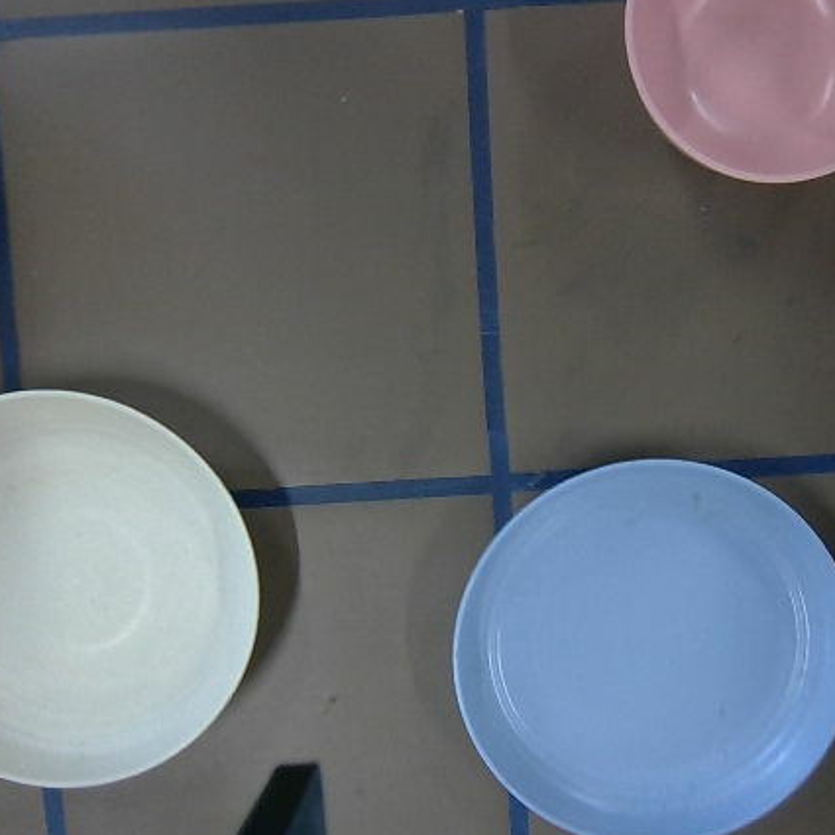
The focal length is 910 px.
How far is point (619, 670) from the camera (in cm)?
47.9
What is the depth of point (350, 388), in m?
0.469
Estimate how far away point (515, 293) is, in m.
0.466
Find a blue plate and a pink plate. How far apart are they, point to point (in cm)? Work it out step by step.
Blue plate: at (657, 637), depth: about 47.7 cm
Pink plate: at (771, 77), depth: about 44.9 cm
Offset across the image: about 28.8 cm
Depth offset = 47.7 - 44.9 = 2.8 cm
Distance = sqrt(offset across the image^2 + depth offset^2) = sqrt(28.8^2 + 2.8^2) = 28.9 cm
